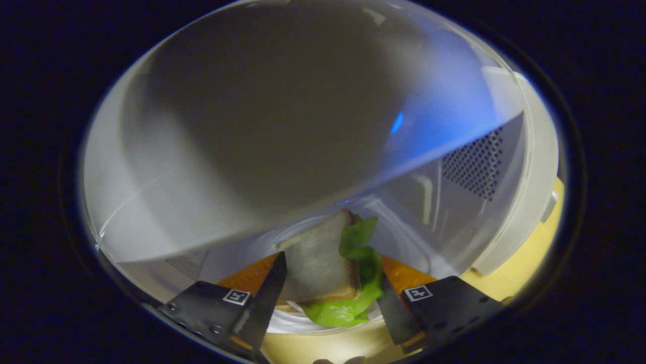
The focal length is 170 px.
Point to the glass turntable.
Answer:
[323, 326]

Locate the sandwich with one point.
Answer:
(328, 267)

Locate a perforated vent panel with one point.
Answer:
(472,164)

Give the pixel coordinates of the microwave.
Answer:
[525,202]

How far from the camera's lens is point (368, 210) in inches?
8.85

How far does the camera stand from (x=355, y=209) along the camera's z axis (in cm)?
23.6

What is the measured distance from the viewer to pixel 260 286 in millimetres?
68

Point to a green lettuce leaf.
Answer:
(364, 274)
